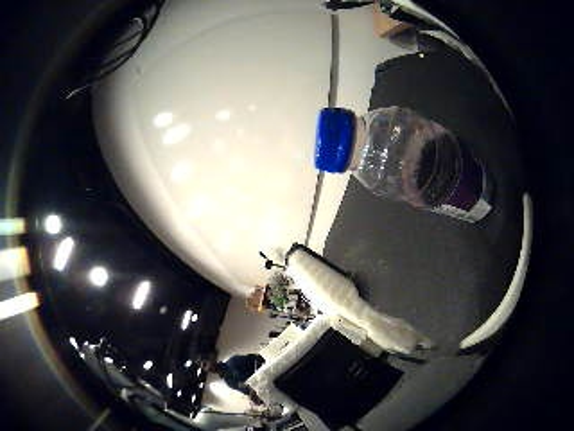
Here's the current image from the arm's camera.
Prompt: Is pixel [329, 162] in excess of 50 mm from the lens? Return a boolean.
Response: true

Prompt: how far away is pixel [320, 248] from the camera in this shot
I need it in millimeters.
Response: 1096 mm

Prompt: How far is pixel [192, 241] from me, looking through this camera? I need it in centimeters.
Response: 174.2 cm

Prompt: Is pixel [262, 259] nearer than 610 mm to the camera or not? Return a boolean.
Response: false

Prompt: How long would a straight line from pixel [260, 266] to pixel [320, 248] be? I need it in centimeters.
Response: 95.6 cm

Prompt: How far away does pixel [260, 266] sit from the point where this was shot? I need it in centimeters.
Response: 171.8 cm

